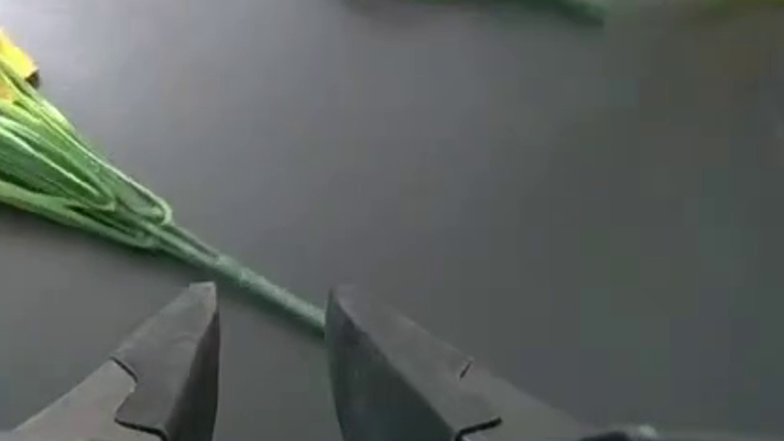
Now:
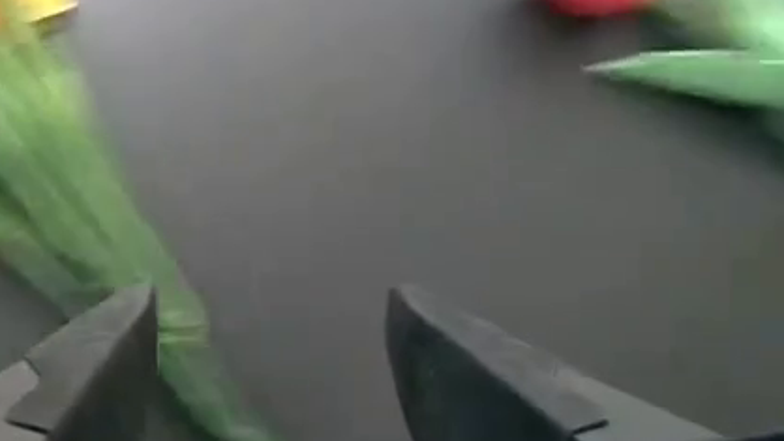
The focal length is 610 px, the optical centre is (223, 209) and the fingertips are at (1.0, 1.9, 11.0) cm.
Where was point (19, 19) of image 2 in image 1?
[10, 83]
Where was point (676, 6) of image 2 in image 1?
out of view
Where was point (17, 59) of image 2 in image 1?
[13, 102]
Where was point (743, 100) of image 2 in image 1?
out of view
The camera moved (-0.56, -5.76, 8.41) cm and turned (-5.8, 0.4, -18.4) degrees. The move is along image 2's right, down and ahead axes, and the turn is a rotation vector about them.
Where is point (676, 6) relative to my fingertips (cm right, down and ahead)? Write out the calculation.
In image 1: out of view, so can't triangulate
Estimated depth ≈ 21.5 cm
Right of the camera ≈ 16.2 cm
Down from the camera ≈ -7.3 cm
From the fingertips = (right, down, depth) - fingertips = (16.2, -7.3, 21.5) - (1.0, 1.9, 11.0) = (15.2, -9.2, 10.5) cm
Would the fingertips close on that exact spot? no
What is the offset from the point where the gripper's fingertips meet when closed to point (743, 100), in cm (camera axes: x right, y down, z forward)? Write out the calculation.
In image 1: out of view, so can't triangulate
Estimated depth ≈ 20.0 cm
Right of the camera ≈ 17.3 cm
Down from the camera ≈ -3.6 cm
From the fingertips = (right, down, depth) - fingertips = (17.3, -3.6, 20.0) - (1.0, 1.9, 11.0) = (16.3, -5.5, 9.0) cm
Would the fingertips close on that exact spot? no
